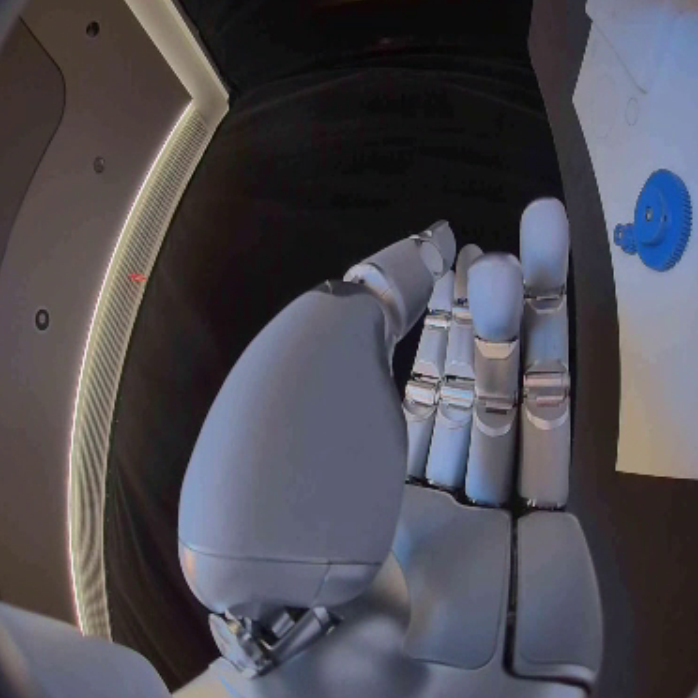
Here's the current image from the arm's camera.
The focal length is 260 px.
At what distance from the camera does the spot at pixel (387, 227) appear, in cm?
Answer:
About 70.9 cm from the camera.
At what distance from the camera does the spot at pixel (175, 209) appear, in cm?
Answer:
About 114.7 cm from the camera.
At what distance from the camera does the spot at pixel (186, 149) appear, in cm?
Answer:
About 112.0 cm from the camera.
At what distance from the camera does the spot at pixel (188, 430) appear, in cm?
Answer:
About 82.7 cm from the camera.
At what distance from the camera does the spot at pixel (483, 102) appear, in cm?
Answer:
About 68.2 cm from the camera.
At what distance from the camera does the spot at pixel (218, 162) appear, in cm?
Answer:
About 109.6 cm from the camera.
